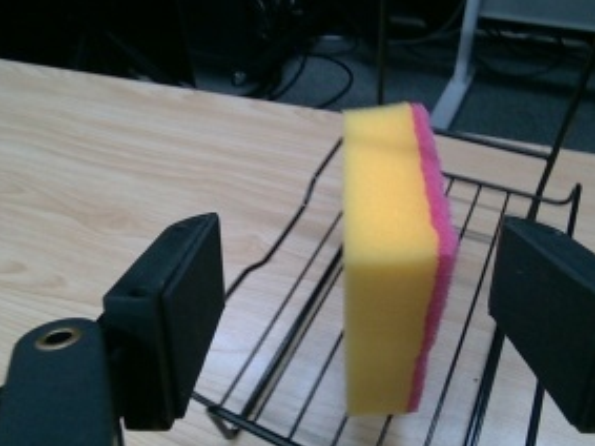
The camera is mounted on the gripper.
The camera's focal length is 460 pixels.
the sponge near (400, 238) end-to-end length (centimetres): 12
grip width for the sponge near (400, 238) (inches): 1
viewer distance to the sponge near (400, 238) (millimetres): 120
